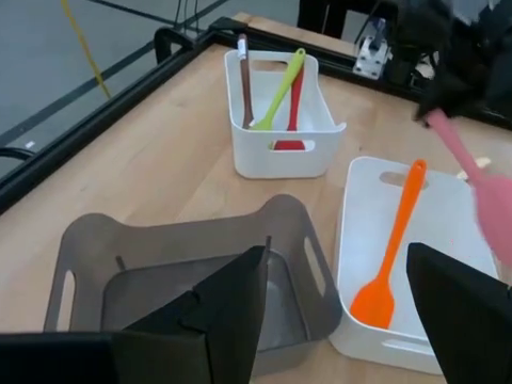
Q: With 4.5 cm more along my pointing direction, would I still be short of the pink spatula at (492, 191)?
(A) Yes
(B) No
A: A
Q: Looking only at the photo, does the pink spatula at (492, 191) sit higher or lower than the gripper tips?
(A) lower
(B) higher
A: B
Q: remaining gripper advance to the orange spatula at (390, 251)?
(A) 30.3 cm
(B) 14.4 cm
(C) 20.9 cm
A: C
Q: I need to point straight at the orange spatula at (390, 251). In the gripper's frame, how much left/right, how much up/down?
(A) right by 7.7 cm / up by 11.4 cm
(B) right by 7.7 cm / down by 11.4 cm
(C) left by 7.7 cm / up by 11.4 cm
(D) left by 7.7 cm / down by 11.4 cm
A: B
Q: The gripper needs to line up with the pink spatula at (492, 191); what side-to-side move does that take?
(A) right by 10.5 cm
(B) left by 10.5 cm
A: A
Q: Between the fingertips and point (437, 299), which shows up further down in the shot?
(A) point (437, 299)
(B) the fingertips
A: A
